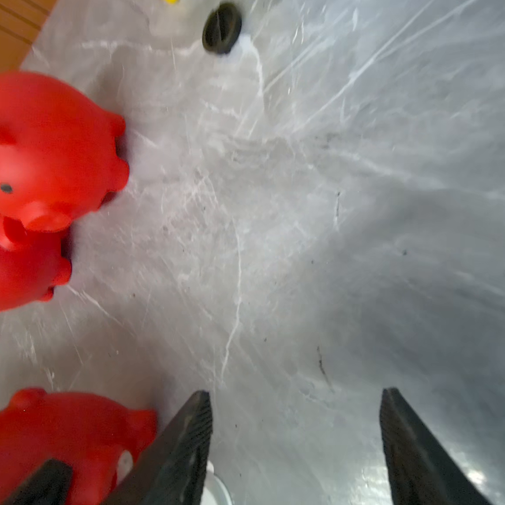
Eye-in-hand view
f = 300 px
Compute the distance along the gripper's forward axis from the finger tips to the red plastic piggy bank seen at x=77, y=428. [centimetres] 4.3 centimetres.
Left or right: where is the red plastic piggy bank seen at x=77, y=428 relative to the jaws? Left.
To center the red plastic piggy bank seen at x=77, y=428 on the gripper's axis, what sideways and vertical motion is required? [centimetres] 12.6 centimetres to the left, then 7.9 centimetres down.
